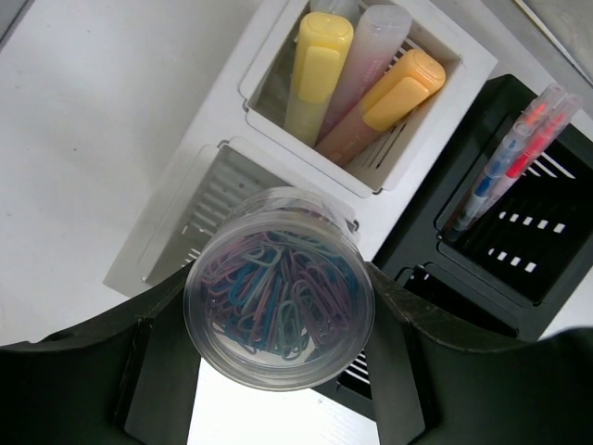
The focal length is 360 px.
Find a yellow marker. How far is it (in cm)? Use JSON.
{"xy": [326, 34], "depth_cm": 15.4}
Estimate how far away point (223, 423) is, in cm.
33.0
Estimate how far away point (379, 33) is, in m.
0.161
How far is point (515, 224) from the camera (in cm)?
24.7
